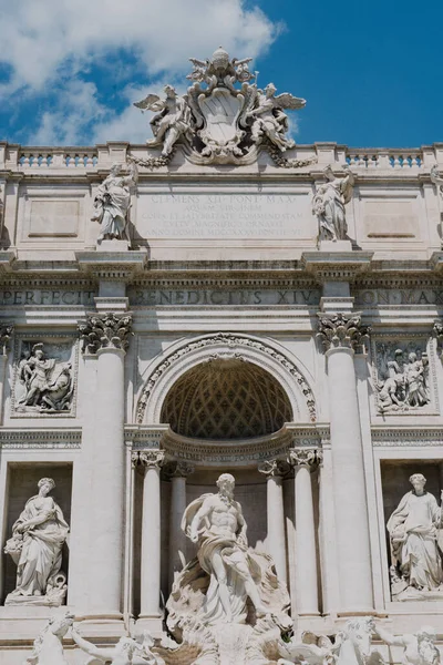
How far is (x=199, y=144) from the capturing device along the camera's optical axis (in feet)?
79.8

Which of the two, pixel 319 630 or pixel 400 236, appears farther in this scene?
pixel 400 236

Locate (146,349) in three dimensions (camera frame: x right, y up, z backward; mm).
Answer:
(-1631, -375, -22266)

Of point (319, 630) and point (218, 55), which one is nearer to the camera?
point (319, 630)

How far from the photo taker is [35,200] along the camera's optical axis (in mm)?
23719

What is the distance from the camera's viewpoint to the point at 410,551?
20688mm

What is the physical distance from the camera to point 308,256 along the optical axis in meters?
22.1

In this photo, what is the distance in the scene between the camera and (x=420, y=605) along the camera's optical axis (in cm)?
2031

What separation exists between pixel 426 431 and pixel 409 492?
4.41 feet

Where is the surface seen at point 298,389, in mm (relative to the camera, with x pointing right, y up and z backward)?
(1657, -1228, -21969)

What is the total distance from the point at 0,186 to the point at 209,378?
21.6 ft

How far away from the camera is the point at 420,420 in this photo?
21922mm

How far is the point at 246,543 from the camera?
20.9 metres

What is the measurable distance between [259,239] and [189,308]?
2.38 meters

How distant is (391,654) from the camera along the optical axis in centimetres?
1962

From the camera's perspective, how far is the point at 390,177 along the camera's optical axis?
945 inches

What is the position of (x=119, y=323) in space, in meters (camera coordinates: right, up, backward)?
(-2.19, 0.20, -21.86)

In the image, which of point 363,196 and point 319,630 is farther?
point 363,196

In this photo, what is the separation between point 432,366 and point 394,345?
95 centimetres

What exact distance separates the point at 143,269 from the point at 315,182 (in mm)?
4719

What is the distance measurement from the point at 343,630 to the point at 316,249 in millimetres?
8510
